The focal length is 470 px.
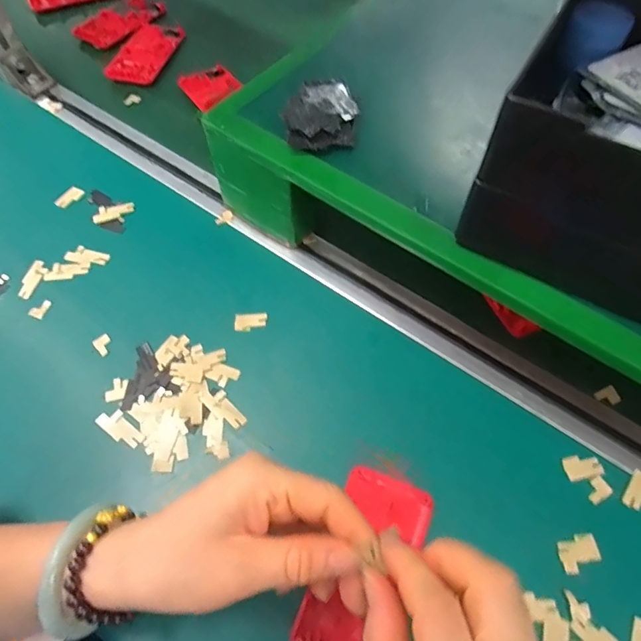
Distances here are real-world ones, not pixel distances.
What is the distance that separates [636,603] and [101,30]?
81.0 cm

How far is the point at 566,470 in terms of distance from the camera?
35.1 centimetres

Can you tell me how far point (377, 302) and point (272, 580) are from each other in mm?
283

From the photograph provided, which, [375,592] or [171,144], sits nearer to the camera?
[375,592]

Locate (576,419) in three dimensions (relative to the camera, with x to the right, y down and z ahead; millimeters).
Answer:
(198, 77, 365)

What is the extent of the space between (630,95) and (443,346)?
0.716ft

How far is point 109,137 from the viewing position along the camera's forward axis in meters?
0.53

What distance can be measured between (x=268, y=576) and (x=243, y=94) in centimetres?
36.0

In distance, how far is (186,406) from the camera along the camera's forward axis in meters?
0.37

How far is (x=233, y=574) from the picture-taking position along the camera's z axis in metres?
0.20

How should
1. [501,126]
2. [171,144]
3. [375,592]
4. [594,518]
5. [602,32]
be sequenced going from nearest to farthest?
[375,592]
[501,126]
[602,32]
[594,518]
[171,144]

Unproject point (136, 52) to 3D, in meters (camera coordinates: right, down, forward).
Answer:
(-0.230, -0.335, 0.589)

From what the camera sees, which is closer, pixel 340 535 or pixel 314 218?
pixel 340 535

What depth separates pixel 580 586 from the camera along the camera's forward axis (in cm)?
31.5

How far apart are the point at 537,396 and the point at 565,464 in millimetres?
54

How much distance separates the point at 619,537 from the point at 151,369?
370 millimetres

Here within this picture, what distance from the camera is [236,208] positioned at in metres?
0.44

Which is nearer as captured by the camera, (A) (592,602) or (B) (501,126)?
(B) (501,126)

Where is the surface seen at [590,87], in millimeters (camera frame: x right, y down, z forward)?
(159, -137, 278)

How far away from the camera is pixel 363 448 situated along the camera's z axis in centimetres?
45.5

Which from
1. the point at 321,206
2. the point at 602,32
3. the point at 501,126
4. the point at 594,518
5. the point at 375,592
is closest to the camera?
the point at 375,592

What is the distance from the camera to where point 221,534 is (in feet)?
0.67

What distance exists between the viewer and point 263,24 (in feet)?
2.69
